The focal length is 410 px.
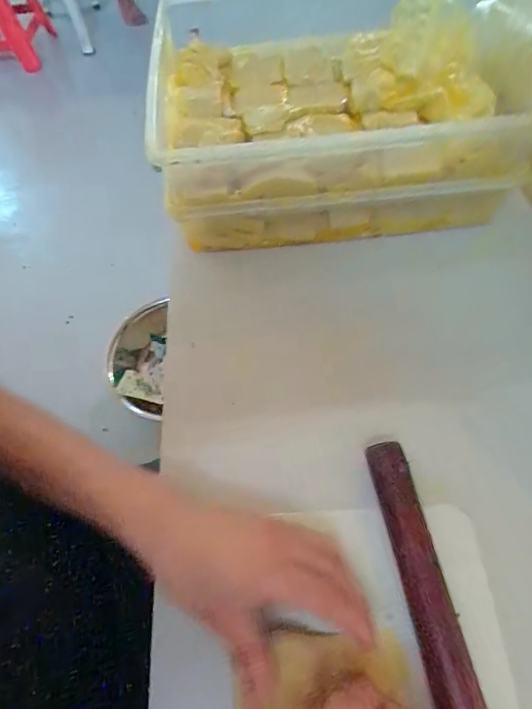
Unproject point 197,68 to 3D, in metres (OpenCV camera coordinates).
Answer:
(-0.083, -0.346, 0.503)

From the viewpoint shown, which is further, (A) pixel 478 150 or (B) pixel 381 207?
(B) pixel 381 207

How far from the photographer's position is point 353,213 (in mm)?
420

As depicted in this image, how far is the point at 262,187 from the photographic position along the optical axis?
1.301 feet

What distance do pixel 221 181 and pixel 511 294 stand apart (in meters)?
0.35

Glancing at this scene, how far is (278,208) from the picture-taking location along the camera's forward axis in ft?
1.34

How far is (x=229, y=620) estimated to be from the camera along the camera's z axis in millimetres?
262

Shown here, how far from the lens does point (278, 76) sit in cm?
49.2

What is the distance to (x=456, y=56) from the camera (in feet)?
1.40

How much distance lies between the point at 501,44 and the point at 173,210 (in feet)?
1.19

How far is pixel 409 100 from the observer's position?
42.0cm

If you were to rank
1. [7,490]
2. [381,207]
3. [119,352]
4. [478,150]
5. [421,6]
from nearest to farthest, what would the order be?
[7,490]
[478,150]
[381,207]
[421,6]
[119,352]

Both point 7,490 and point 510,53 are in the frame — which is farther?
point 510,53

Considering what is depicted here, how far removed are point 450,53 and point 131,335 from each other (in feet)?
3.32

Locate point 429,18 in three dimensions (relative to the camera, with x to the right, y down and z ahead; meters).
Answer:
(0.175, -0.360, 0.443)

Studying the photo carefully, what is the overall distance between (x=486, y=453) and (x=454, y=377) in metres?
0.12

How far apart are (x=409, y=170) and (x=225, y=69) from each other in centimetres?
26.6

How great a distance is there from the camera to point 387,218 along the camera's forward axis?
16.94 inches

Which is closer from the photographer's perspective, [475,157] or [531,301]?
[475,157]

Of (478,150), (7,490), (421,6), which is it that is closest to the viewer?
(7,490)

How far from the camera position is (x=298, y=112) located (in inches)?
17.70

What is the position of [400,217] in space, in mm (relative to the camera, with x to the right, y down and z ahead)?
(141, -144, 430)

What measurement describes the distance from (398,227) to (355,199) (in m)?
0.07
